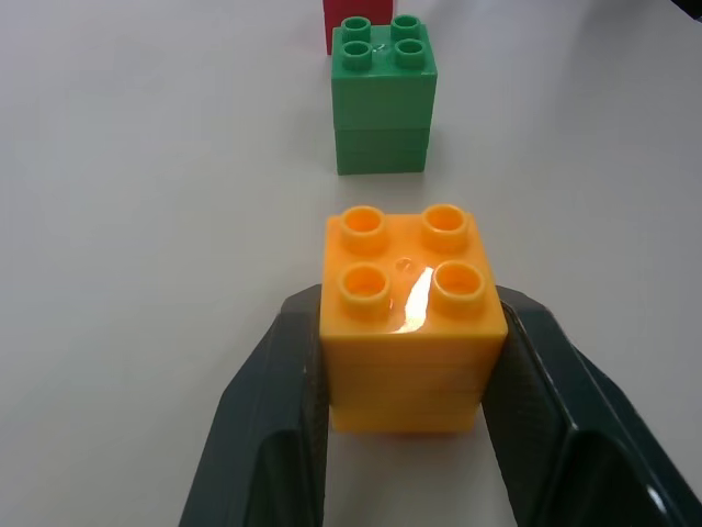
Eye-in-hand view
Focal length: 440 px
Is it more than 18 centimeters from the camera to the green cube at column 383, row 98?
No.

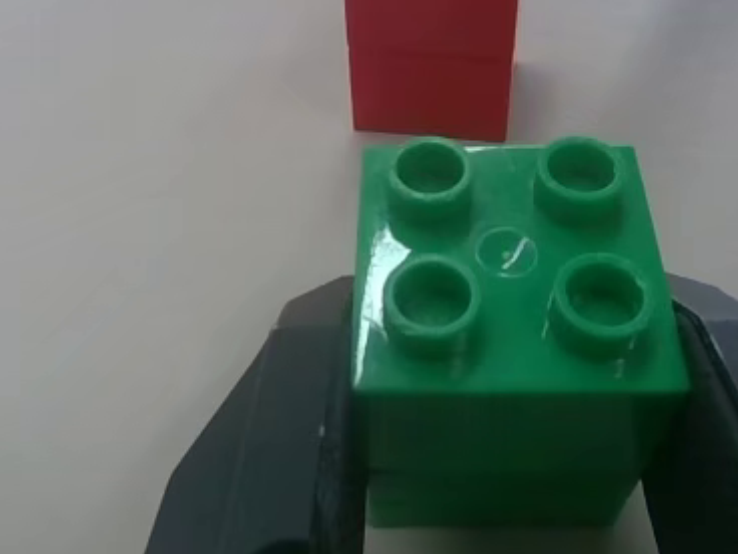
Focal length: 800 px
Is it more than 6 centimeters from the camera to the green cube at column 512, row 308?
Yes.

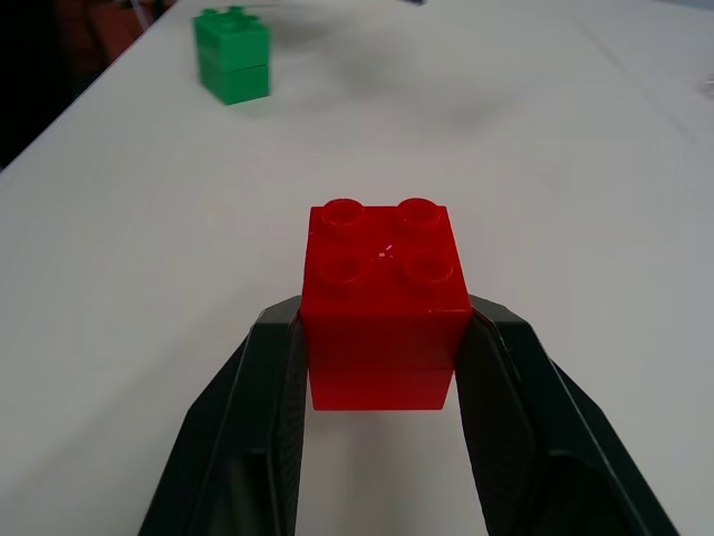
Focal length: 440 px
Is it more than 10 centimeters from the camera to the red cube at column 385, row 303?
No.

